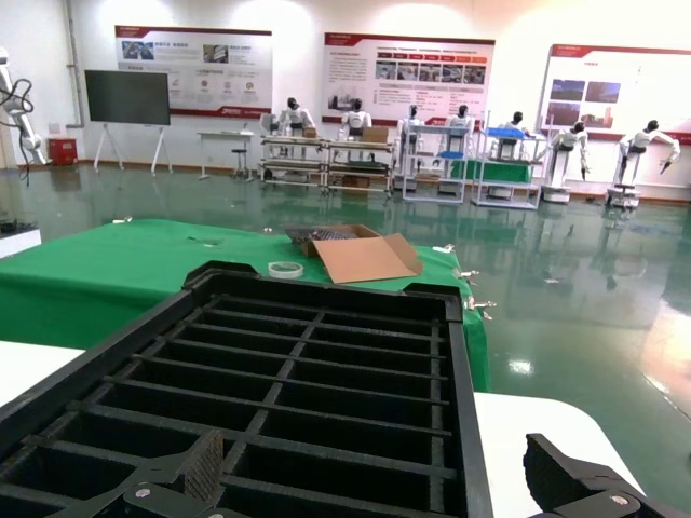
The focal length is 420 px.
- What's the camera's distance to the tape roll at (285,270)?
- That's 42.7 inches.
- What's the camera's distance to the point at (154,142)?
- That's 285.5 inches.
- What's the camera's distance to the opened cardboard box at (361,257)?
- That's 43.1 inches.
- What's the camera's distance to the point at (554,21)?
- That's 226.5 inches.
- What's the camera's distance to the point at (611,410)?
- That's 76.2 inches.
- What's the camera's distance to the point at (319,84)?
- That's 255.9 inches.
